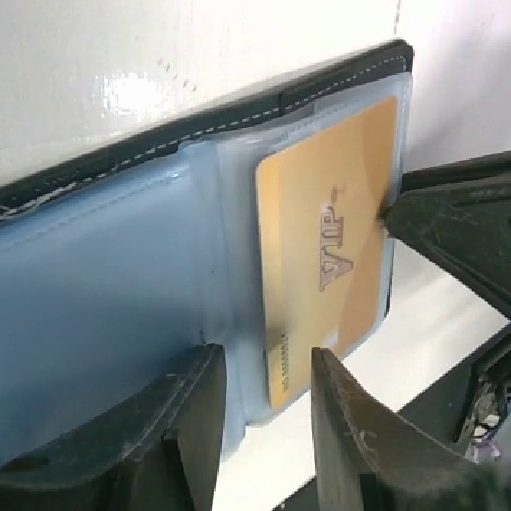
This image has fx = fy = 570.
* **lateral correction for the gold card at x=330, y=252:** right
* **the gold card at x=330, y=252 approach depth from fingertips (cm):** 3
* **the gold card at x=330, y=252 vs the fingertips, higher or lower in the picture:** higher
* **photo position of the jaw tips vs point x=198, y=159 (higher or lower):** lower
